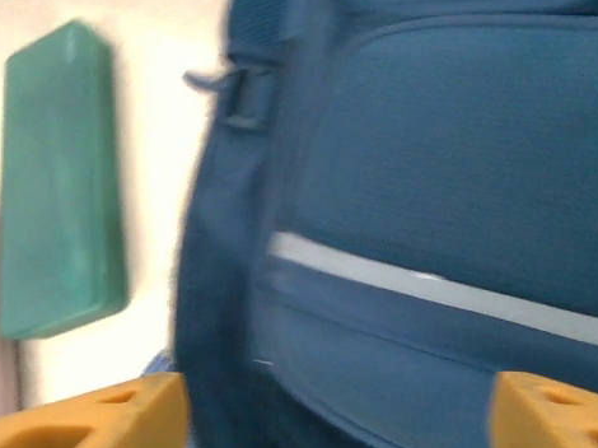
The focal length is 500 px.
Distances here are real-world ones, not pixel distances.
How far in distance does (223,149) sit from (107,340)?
0.412ft

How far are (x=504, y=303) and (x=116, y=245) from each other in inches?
8.50

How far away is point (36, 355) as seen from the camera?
296 mm

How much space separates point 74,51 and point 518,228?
297 millimetres

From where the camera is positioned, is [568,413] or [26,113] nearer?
[568,413]

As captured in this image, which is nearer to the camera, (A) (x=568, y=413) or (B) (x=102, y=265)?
(A) (x=568, y=413)

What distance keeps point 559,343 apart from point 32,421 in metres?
0.13

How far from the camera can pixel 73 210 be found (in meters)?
0.29

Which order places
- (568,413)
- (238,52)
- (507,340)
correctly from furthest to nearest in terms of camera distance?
1. (238,52)
2. (507,340)
3. (568,413)

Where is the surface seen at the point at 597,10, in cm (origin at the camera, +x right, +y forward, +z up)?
(10.6, 16.7, 7.6)

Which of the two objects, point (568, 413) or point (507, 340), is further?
point (507, 340)

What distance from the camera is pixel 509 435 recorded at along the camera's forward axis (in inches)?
3.30

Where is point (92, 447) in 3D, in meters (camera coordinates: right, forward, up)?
(-0.027, 0.068, -0.030)

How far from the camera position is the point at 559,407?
0.07 m

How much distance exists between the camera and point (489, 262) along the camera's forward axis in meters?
0.15

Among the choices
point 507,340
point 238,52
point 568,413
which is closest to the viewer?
point 568,413

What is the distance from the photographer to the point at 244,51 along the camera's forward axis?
24.8cm

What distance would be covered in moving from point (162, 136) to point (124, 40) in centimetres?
9.3

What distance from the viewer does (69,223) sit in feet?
0.94

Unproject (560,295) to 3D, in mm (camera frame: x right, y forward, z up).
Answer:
(78, 141, -21)

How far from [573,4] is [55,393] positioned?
12.20 inches

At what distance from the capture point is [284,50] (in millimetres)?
235

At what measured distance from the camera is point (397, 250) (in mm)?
169
